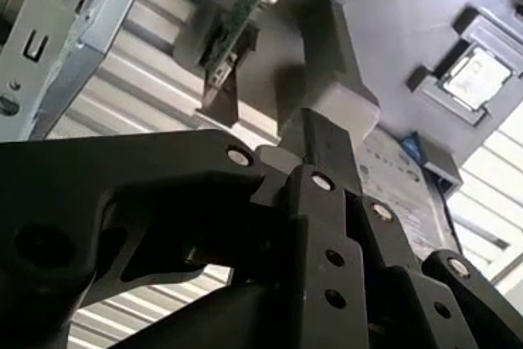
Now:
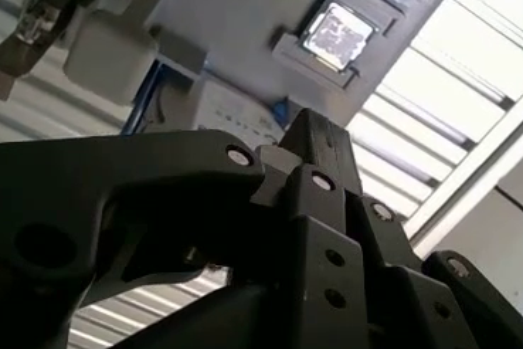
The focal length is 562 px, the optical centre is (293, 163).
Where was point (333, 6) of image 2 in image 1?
[477, 51]
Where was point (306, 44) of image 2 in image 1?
[446, 86]
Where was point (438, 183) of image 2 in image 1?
out of view
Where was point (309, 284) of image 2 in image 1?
on the gripper
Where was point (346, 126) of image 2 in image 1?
[466, 160]
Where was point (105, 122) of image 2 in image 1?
hidden
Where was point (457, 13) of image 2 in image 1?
out of view
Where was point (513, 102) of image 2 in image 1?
out of view
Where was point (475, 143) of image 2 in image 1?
out of view
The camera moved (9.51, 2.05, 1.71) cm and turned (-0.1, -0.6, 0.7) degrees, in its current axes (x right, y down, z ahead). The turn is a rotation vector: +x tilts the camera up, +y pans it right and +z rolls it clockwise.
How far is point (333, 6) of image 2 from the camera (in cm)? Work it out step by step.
Same point in image 1: (477, 51)
Lens distortion: small
With the camera's turn undone = (477, 51) rotated by (0.1, 0.6, -0.7) degrees = (482, 47)
Shift in x = 482 − 333 = 149 px
Pixels from centre = 482 − 293 = 189 px
Depth = (focal length × move right − pixels from centre × move ahead) / shift = (562 × 9.51 − 189 × 1.71) / 149 = (5344.62 − 323.19) / 149 = 5021.43 / 149 = 33.7 cm
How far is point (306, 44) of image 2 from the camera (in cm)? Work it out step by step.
Same point in image 1: (446, 86)
Lens distortion: small
With the camera's turn undone = (446, 86) rotated by (0.1, 0.6, -0.7) degrees = (451, 83)
Shift in x = 451 − 306 = 145 px
Pixels from centre = 451 − 293 = 158 px
Depth = (focal length × move right − pixels from centre × move ahead) / shift = (562 × 9.51 − 158 × 1.71) / 145 = (5344.62 − 270.18) / 145 = 5074.44 / 145 = 35.0 cm
